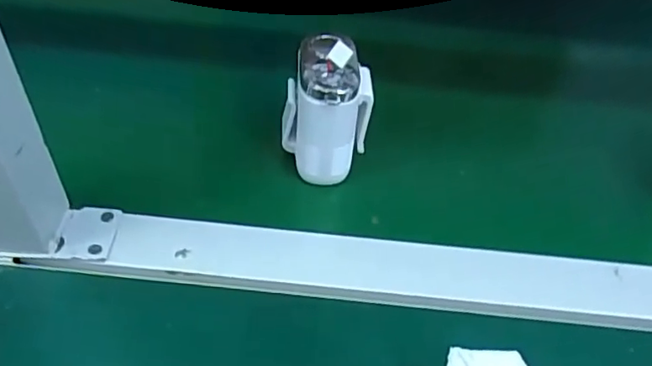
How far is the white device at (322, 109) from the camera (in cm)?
37.1
